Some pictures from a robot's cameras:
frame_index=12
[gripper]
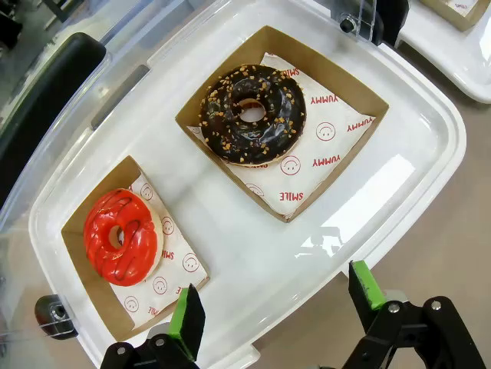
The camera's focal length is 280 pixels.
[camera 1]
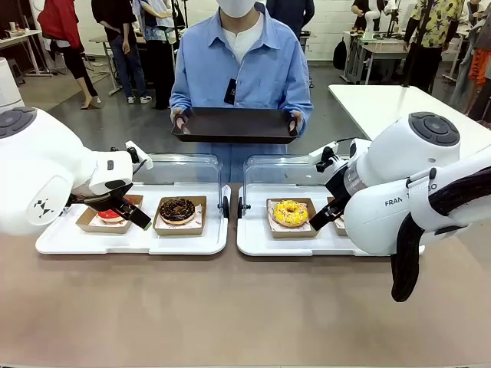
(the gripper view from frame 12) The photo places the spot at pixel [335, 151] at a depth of 23.7 cm.
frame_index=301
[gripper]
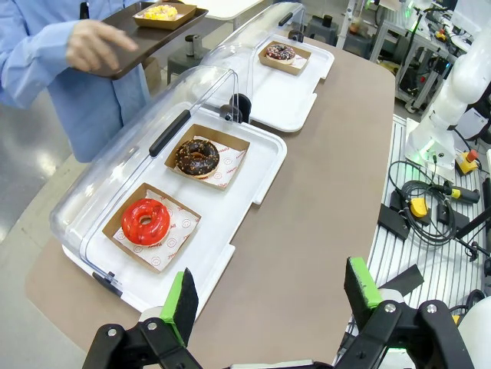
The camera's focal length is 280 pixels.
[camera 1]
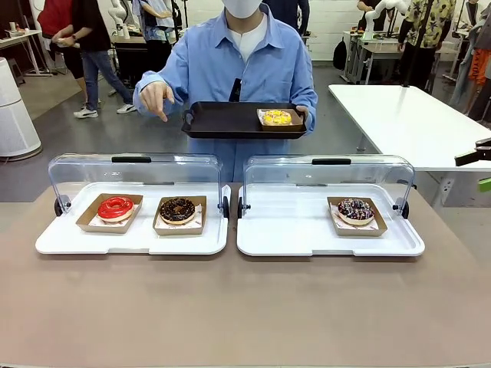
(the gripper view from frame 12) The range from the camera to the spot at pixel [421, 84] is 20.9 cm.
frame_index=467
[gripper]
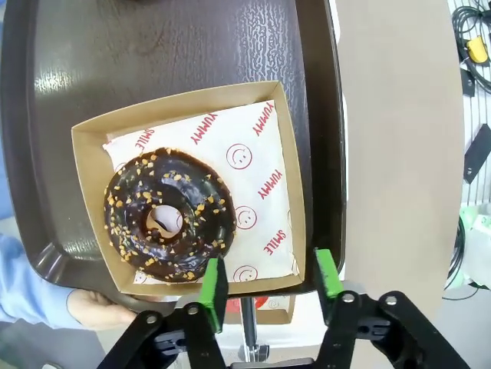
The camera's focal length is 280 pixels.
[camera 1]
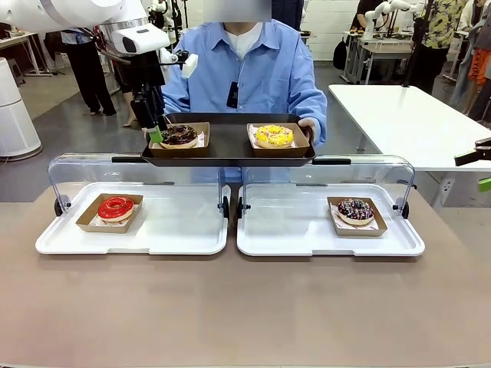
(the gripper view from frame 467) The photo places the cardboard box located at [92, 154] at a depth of 17.9 cm.
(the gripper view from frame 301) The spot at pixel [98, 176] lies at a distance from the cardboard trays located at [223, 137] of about 31.4 cm.
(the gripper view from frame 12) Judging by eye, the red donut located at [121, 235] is 25.2 cm from the camera.
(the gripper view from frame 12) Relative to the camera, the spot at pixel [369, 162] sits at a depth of 23.0 cm.
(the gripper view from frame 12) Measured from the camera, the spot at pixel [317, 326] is 22.7 cm away.
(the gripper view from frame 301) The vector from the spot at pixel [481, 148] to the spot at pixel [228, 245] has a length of 250.2 cm.
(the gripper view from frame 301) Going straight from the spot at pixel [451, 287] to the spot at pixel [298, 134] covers 63.5 cm.
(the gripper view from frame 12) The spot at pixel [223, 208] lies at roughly 25.4 cm from the camera.
